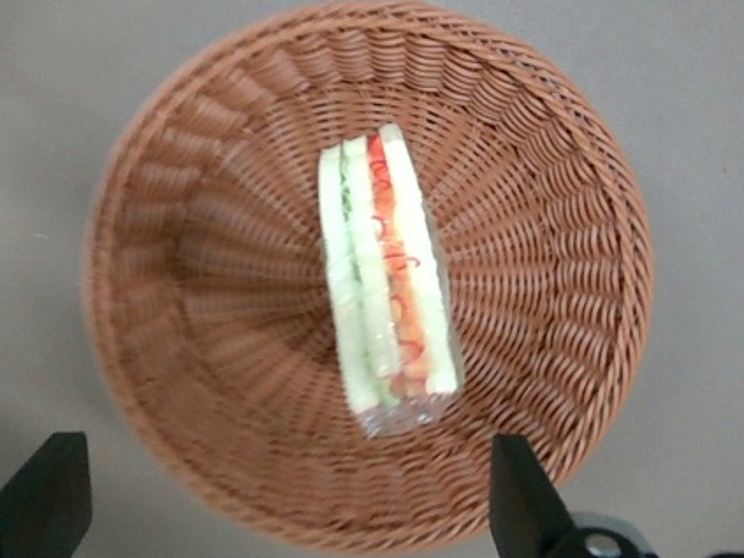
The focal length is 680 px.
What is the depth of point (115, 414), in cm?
42.2
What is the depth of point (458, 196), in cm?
38.0
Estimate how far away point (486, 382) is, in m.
0.397
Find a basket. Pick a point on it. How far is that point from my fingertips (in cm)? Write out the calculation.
Where the fingertips would meet: at (295, 444), depth ≈ 16.3 cm
Basket: at (206, 279), depth ≈ 39.7 cm
Forward = object depth − fingertip depth = 39.7 − 16.3 = 23.4 cm
Right of the fingertips ≈ -6.9 cm
Down from the fingertips ≈ -2.1 cm
Distance = √(forward² + right² + down²) = √(23.4² + (-6.9)² + (-2.1)²) = 24.5 cm
